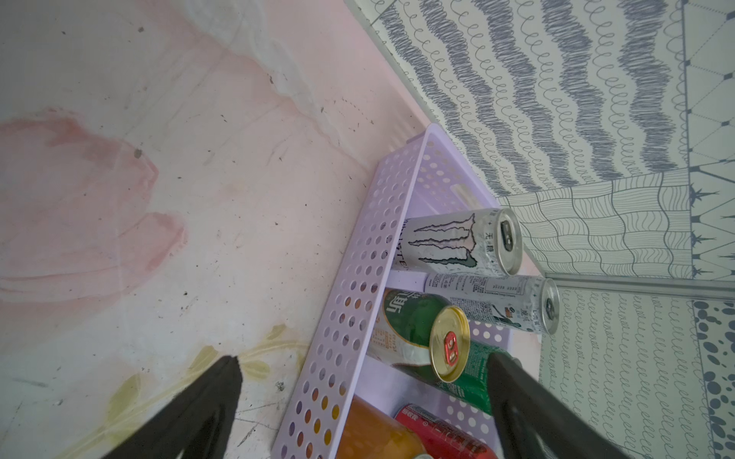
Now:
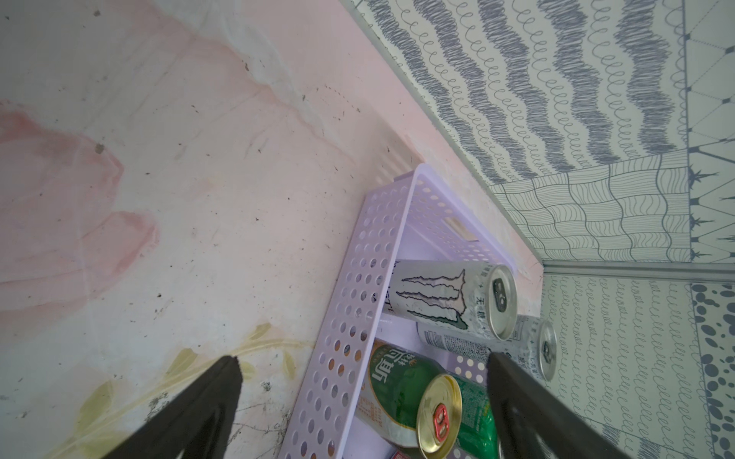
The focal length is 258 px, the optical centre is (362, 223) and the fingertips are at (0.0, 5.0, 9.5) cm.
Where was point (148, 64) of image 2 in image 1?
[184, 76]
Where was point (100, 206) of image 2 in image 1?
[136, 207]
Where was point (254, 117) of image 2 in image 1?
[277, 127]
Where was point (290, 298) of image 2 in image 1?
[304, 300]
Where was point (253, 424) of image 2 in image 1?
[267, 422]
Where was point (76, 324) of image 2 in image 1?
[110, 318]
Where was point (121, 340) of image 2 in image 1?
[150, 335]
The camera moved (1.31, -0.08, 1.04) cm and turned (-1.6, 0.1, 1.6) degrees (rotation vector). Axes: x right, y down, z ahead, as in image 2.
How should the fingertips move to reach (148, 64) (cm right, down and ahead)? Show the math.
In image 1: (184, 76)
Lens distortion: small
Corrected for the turn = (184, 76) rotated by (1.6, -0.1, -1.6) degrees = (176, 71)
Shift in x = 176 - 148 = 28 px
Pixels from centre = 176 - 362 = -186 px
Depth = (focal length * move right - pixels from centre * move ahead) / shift = (258 * 1.31 - (-186) * 1.04) / 28 = (337.98 - (-193.44)) / 28 = 531.42 / 28 = 19.0 cm
Right of the camera: about -15.8 cm
Down from the camera: about -11.0 cm
Offset = (right, down, depth) - fingertips = (-15.8, -11.0, 19.0) - (0.0, 5.0, 9.5) = (-15.8, -16.0, 9.5) cm
Is that point where the fingertips would close? no
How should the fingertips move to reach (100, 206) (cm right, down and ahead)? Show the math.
In image 1: (136, 207)
Lens distortion: small
Corrected for the turn = (136, 207) rotated by (1.6, -0.1, -1.6) degrees = (134, 206)
Shift in x = 134 - 100 = 34 px
Pixels from centre = 134 - 362 = -228 px
Depth = (focal length * move right - pixels from centre * move ahead) / shift = (258 * 1.31 - (-228) * 1.04) / 34 = (337.98 - (-237.12)) / 34 = 575.1 / 34 = 16.9 cm
Right of the camera = (x - centre x) * depth / focal length = (100 - 362) * 16.9 / 258 = -17.2 cm
Down from the camera = (y - centre y) * depth / focal length = (206 - 223) * 16.9 / 258 = -1.1 cm
Offset = (right, down, depth) - fingertips = (-17.2, -1.1, 16.9) - (0.0, 5.0, 9.5) = (-17.2, -6.1, 7.4) cm
Is that point where the fingertips would close? no
